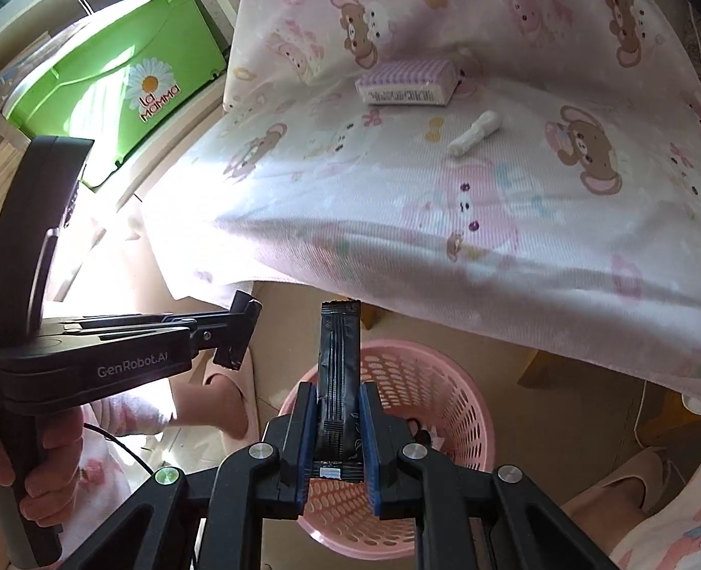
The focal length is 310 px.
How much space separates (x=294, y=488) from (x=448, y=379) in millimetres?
300

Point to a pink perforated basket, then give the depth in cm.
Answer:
[445, 375], 33.3 cm

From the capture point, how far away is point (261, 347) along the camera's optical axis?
2.197 ft

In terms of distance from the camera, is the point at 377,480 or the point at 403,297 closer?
the point at 377,480

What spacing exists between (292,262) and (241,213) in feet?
0.183

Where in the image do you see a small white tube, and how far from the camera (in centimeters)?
(475, 131), 16.8 centimeters

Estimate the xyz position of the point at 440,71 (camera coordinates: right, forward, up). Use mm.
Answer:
(70, 192, 166)

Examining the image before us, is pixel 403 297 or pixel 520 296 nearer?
pixel 520 296

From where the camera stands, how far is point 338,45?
263mm

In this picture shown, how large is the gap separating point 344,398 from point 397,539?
273 millimetres

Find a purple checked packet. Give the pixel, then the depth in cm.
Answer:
[407, 83], 20.4 cm

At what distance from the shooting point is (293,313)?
69.1cm

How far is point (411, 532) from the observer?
0.265 metres

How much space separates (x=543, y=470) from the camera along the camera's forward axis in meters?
0.371

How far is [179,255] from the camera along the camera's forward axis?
0.324 meters

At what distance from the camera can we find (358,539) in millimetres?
256

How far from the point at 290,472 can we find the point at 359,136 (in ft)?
0.713

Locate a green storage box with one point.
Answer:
(136, 70)

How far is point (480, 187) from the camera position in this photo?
5.97 inches

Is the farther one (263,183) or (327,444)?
(263,183)

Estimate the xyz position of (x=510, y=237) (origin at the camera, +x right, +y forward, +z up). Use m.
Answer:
(0.073, 0.129, 0.023)

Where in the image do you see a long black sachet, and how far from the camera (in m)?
(338,354), 0.133 m
